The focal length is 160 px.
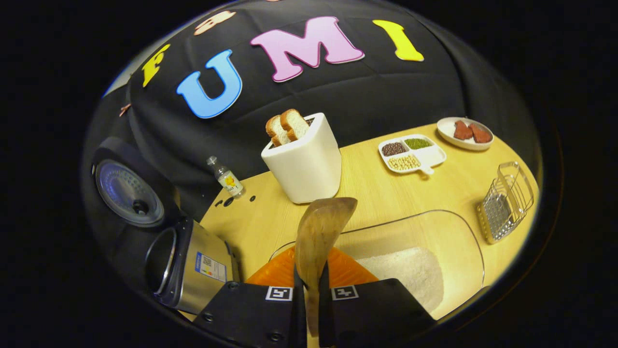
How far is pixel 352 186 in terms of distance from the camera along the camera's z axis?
0.38 metres

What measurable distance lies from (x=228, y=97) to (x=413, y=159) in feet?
2.35

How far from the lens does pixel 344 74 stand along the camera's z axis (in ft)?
1.51

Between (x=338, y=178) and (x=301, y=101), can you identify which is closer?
(x=338, y=178)

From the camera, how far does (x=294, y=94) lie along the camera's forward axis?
1.712ft

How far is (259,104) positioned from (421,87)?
746mm

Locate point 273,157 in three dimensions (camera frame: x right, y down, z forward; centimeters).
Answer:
(-7.2, -4.8, 30.5)

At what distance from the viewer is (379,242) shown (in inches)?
8.89

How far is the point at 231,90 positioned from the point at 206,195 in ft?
2.21

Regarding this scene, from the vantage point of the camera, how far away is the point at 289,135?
0.31 meters

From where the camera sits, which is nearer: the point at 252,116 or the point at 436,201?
the point at 436,201

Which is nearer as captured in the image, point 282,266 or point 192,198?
point 282,266

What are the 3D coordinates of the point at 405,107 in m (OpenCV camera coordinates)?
(0.431, -0.363, 0.523)

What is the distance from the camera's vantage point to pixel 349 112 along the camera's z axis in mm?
560

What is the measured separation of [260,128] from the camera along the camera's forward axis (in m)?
0.61

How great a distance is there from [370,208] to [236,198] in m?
0.48

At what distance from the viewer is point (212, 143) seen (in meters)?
0.61
